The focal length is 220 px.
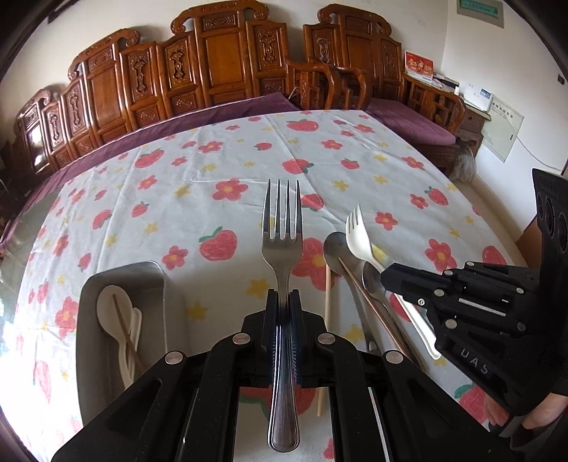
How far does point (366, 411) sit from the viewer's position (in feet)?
0.143

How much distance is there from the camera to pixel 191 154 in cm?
40.9

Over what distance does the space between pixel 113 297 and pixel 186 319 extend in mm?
94

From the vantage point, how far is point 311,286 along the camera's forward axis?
0.756ft

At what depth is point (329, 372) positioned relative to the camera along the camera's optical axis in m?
0.067

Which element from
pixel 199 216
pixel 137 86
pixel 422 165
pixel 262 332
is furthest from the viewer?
pixel 137 86

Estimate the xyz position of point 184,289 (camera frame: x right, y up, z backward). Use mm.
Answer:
(-114, -54, -227)

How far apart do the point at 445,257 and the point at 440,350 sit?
0.224 m

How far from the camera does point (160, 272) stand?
0.185m

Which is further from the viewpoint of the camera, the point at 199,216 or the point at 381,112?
the point at 381,112

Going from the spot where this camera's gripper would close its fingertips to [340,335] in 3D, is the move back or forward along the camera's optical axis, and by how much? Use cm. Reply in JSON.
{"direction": "forward", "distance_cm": 6.6}

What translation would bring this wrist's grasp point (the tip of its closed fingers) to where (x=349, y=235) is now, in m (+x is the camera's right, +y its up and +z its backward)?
(0.053, 0.040, -0.040)

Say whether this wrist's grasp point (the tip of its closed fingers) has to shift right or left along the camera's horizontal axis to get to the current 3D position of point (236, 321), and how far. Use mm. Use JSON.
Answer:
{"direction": "left", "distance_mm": 47}

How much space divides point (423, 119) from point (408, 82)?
42.3cm

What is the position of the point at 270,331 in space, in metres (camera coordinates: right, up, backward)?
(-0.006, -0.038, -0.087)

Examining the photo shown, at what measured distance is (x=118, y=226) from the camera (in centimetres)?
28.9

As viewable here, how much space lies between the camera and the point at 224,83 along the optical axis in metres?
0.893

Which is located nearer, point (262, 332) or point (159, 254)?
point (262, 332)

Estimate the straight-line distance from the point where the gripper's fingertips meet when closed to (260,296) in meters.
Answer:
0.099

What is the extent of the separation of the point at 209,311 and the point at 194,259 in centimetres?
7.1

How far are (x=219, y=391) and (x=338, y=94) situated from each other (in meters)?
0.787

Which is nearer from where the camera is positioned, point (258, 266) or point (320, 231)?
point (258, 266)

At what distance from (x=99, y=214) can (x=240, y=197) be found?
0.295 metres

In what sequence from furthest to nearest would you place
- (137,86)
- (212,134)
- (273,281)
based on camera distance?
(137,86) > (212,134) > (273,281)

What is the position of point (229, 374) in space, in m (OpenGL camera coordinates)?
(-0.018, -0.043, -0.060)

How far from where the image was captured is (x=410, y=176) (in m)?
0.358

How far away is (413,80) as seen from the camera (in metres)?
0.923
